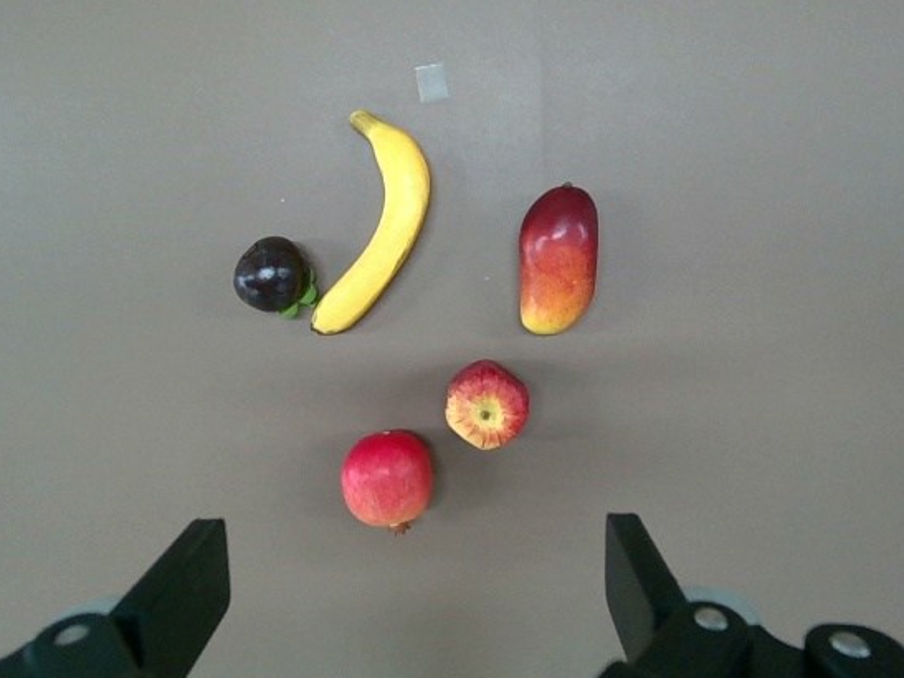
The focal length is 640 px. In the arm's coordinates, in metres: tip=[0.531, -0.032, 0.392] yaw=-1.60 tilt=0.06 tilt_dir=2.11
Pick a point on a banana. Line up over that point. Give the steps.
Banana: pixel (344, 305)
Where the gripper would land: (475, 303)
Error right in the picture ≈ -0.107 m
Error up in the picture ≈ 0.004 m
Picture right, in the arm's axes = (cos(yaw), sin(yaw)) = (cos(-1.60), sin(-1.60)) = (-0.029, -1.000)
Picture up, in the arm's axes = (-sin(yaw), cos(yaw)) = (1.000, -0.029)
Move = error right × picture right + error up × picture up = -0.107 × (-0.029, -1.000) + 0.004 × (1.000, -0.029) = (0.007, 0.107) m
New position = tip + move = (0.531, -0.032) + (0.007, 0.107) = (0.538, 0.075) m
Length of the move = √(0.007² + 0.107²) = 0.107 m
Lined up before the move (within 0.02 m)? 0.107 ≥ 0.02, so no
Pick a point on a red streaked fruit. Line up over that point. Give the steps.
Red streaked fruit: pixel (486, 405)
Where the gripper would land: (475, 303)
Error right in the picture ≈ 0.011 m
Error up in the picture ≈ -0.074 m
Picture right, in the arm's axes = (cos(yaw), sin(yaw)) = (cos(-1.60), sin(-1.60)) = (-0.029, -1.000)
Picture up, in the arm's axes = (-sin(yaw), cos(yaw)) = (1.000, -0.029)
Move = error right × picture right + error up × picture up = 0.011 × (-0.029, -1.000) + (-0.074) × (1.000, -0.029) = (-0.074, -0.009) m
New position = tip + move = (0.531, -0.032) + (-0.074, -0.009) = (0.457, -0.041) m
Length of the move = √((-0.074)² + (-0.009)²) = 0.075 m
Lined up before the move (within 0.02 m)? 0.075 ≥ 0.02, so no
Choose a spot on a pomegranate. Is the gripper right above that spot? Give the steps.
Pomegranate: pixel (387, 478)
Where the gripper would land: (475, 303)
Error right in the picture ≈ -0.069 m
Error up in the picture ≈ -0.132 m
Picture right, in the arm's axes = (cos(yaw), sin(yaw)) = (cos(-1.60), sin(-1.60)) = (-0.029, -1.000)
Picture up, in the arm's axes = (-sin(yaw), cos(yaw)) = (1.000, -0.029)
Move = error right × picture right + error up × picture up = -0.069 × (-0.029, -1.000) + (-0.132) × (1.000, -0.029) = (-0.130, 0.073) m
New position = tip + move = (0.531, -0.032) + (-0.130, 0.073) = (0.401, 0.041) m
Length of the move = √((-0.130)² + 0.073²) = 0.149 m
Lined up (within 0.02 m)? 0.149 ≥ 0.02, so no
